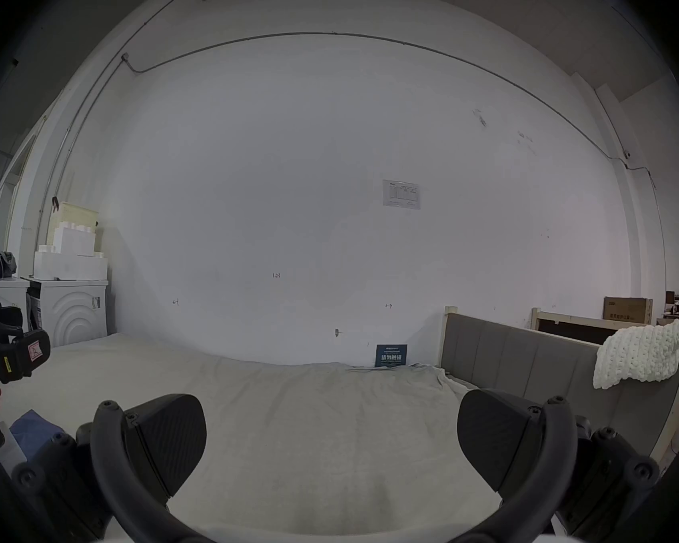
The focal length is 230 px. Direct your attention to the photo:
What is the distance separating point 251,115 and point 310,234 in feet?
3.127

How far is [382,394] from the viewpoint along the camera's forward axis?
2.591 ft

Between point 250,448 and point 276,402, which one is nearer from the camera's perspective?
point 250,448

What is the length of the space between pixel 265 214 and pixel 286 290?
0.441 metres

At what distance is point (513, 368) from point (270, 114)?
182.1 cm

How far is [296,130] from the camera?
48.57 inches

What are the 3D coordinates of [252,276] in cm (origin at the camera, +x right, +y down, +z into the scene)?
(-47.3, 2.5, 117.4)

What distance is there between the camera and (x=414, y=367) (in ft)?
3.646

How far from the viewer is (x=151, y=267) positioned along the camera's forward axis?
113.6 cm

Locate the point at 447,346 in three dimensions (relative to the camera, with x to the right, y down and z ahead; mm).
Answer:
(559, 379, 1046)

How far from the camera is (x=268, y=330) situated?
45.70 inches

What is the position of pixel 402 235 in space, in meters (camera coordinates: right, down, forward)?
(0.354, -0.205, 1.240)

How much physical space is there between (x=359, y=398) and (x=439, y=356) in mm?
640

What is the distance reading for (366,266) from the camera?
3.993 ft

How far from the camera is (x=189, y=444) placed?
5.8 centimetres

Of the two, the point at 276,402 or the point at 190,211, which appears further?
the point at 190,211

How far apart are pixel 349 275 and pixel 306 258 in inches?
9.68

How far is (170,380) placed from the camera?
0.659 meters

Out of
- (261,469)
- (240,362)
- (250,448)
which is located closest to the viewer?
(261,469)

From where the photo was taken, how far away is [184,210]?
3.826ft

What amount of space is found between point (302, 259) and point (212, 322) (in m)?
0.633

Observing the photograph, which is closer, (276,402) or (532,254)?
(276,402)

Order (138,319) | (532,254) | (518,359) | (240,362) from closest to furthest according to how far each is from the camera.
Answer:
(518,359) → (240,362) → (138,319) → (532,254)
